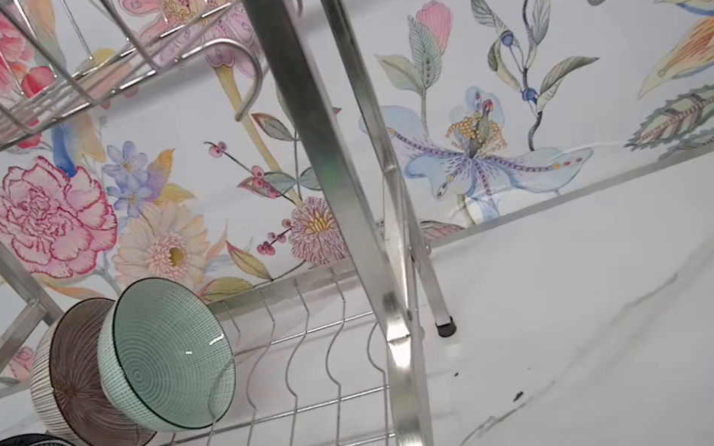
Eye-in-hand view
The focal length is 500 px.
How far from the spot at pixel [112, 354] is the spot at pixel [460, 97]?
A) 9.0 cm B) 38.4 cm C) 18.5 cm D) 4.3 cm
B)
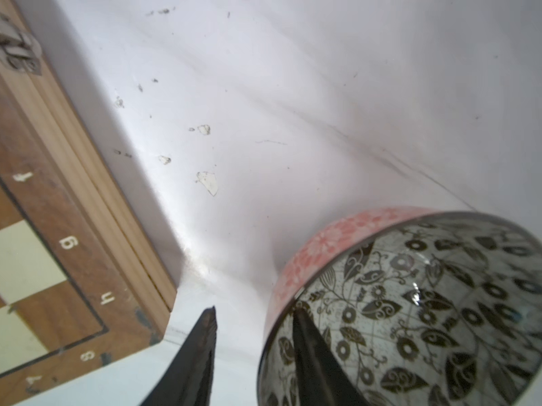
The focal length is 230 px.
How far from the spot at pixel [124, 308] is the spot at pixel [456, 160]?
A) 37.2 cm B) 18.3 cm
B)
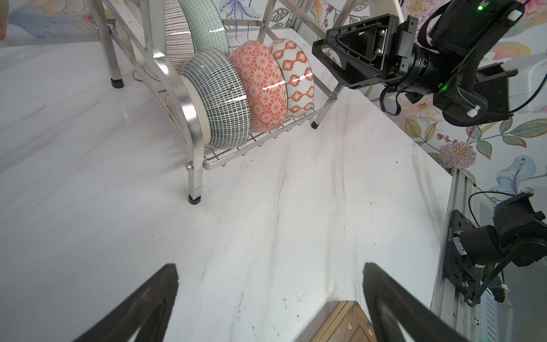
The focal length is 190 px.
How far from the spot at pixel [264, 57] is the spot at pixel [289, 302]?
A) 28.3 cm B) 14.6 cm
A)
